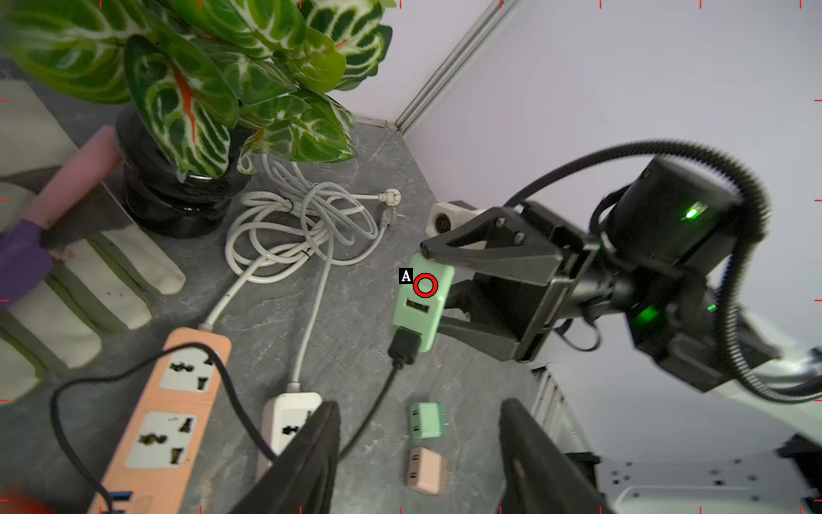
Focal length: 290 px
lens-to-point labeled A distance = 137 mm
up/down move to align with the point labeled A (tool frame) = Up 13 mm
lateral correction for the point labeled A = Right 5 mm
